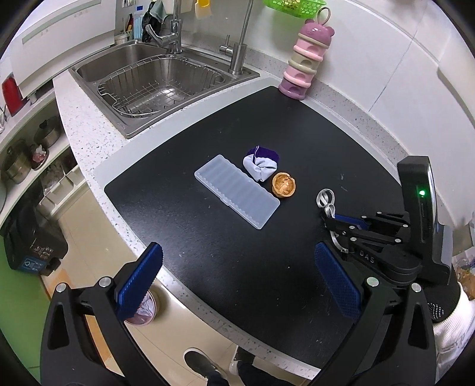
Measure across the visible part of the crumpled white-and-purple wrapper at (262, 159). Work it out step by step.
Real span: about 4.5 cm
Edge pixels: (249, 174), (272, 150)
Span in the image = sqrt((272 - 249)^2 + (174 - 150)^2) = 33 px
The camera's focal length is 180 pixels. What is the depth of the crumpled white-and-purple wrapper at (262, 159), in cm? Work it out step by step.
Distance from the camera = focal length * real span / span in the image = 180 * 4.5 / 33 = 24.5 cm
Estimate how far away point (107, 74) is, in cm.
57.2
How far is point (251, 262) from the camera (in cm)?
19.6
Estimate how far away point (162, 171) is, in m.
0.233
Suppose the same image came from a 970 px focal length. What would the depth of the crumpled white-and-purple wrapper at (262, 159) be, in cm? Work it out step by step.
Distance from the camera = focal length * real span / span in the image = 970 * 4.5 / 33 = 132.3 cm
